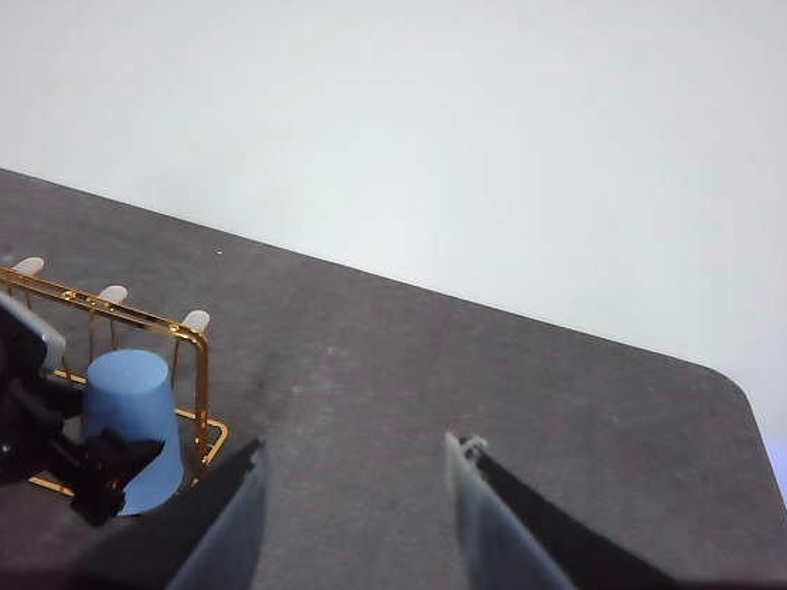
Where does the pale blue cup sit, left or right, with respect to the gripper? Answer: left
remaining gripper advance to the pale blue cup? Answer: 0.306 m
